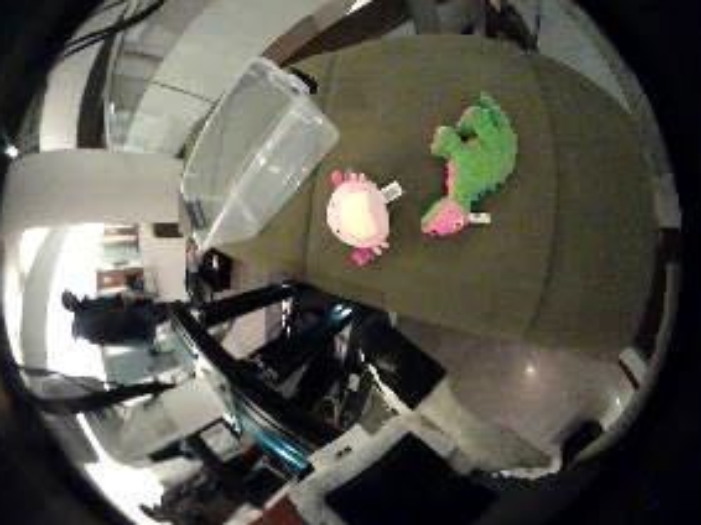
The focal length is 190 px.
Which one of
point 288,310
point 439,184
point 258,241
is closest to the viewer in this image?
point 439,184

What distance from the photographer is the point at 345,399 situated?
24.27 inches

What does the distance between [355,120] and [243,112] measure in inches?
13.15

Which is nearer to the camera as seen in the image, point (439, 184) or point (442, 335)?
point (439, 184)

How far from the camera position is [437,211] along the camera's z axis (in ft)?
0.915

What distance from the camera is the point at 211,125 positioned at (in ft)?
1.167

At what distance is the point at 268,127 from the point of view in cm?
47.5

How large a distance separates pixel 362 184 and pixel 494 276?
0.303 metres

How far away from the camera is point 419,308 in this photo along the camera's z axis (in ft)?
1.254

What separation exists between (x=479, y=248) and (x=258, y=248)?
60.5 cm

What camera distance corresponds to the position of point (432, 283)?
1.188 feet

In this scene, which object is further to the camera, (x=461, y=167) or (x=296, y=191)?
(x=296, y=191)

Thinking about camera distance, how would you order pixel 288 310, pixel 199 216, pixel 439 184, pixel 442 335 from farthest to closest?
1. pixel 442 335
2. pixel 288 310
3. pixel 199 216
4. pixel 439 184

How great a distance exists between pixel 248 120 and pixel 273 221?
331 millimetres

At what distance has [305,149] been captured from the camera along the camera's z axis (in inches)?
13.65

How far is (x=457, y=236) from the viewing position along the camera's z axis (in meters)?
0.328

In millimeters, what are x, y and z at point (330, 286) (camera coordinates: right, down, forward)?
(-50, 61, 478)

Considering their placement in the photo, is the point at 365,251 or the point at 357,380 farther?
the point at 357,380

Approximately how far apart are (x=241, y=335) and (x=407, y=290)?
1.772m

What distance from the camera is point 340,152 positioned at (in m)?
0.401

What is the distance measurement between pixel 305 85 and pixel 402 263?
38.0 centimetres

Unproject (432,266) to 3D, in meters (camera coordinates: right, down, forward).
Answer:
(0.162, 0.009, 0.357)

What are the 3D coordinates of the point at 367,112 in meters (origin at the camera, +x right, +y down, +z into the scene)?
(0.046, -0.348, 0.356)
